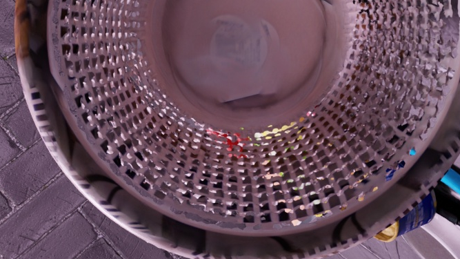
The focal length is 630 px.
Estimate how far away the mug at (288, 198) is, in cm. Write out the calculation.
Edges: (283, 171), (292, 226)
True size ≈ 8.7 cm
Size in the image = √((292 − 283)² + (226 − 171)²) = 56 px
Distance = focal length × true size ÷ size in the image = 630 × 8.7 ÷ 56 = 97.9 cm
